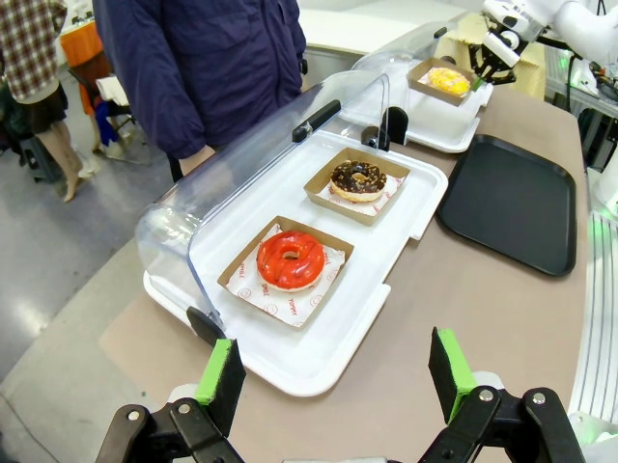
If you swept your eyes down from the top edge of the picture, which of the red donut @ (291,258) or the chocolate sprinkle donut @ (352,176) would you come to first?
the chocolate sprinkle donut
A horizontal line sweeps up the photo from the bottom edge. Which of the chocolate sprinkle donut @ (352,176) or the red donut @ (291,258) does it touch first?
the red donut
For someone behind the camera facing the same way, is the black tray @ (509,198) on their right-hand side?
yes
